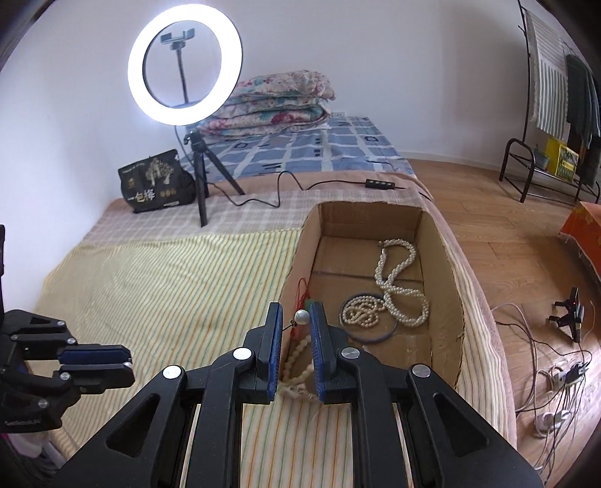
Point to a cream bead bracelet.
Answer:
(297, 360)

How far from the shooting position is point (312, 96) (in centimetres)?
90.9

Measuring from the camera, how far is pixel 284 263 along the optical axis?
338 mm

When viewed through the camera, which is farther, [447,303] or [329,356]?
[447,303]

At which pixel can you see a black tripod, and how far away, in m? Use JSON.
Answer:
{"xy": [201, 188], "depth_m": 0.446}

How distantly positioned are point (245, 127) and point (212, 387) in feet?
4.015

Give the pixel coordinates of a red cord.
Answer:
(302, 293)

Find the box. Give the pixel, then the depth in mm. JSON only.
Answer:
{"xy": [443, 263], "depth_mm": 227}

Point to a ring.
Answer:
[369, 341]

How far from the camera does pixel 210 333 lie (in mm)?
263

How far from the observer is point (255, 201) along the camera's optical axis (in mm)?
497

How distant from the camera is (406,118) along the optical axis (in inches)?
51.00

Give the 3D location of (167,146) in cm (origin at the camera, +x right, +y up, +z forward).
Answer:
(-62.8, 50.5, 92.4)

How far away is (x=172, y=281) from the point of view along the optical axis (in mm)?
337

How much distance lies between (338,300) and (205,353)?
173 millimetres

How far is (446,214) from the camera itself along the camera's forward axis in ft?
3.061

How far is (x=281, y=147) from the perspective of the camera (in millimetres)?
865

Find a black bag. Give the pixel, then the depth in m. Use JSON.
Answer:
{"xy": [158, 180], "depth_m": 0.507}

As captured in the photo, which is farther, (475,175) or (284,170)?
(475,175)

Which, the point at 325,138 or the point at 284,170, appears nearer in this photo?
the point at 284,170

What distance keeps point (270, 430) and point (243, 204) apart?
1.418 feet

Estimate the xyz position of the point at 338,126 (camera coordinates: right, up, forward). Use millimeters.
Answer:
(228, 657, 1097)

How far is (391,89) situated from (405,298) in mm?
1550
